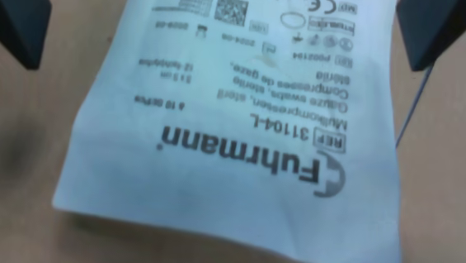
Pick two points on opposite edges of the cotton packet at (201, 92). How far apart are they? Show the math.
Actual size ≈ 7.2 cm
Edges: (96, 77), (393, 122)
Size in pixels = √((393 - 96)² + (122 - 77)²) = 300 px
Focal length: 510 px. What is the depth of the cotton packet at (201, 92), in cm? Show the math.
Depth = focal length × actual size / size in pixels = 510 × 7.2 / 300 = 12.2 cm
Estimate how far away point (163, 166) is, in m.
0.11
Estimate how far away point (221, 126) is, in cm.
11.4
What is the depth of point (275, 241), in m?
0.10
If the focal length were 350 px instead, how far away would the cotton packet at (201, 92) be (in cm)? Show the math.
Depth = focal length × actual size / size in pixels = 350 × 7.2 / 300 = 8.4 cm
